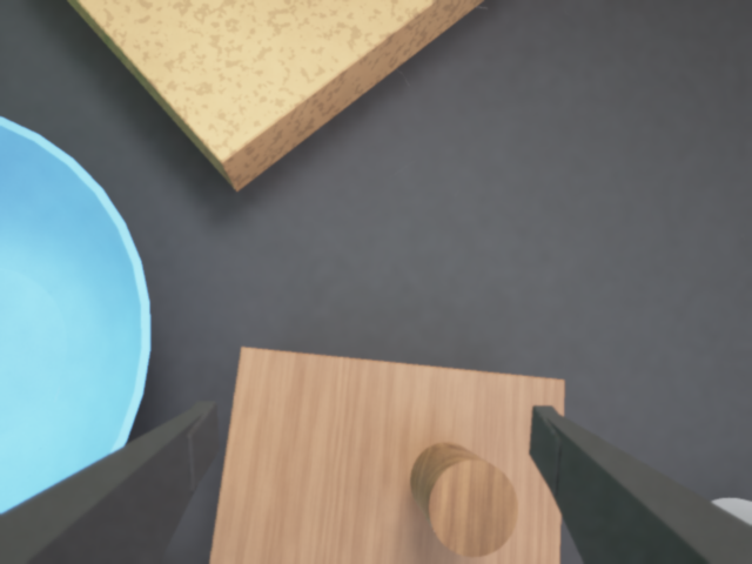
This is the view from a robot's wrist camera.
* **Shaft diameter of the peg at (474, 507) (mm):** 27
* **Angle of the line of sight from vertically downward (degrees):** 11
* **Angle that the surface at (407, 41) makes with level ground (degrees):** 90
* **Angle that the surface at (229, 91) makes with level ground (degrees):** 0
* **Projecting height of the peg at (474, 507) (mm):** 33
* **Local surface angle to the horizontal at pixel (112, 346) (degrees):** 41
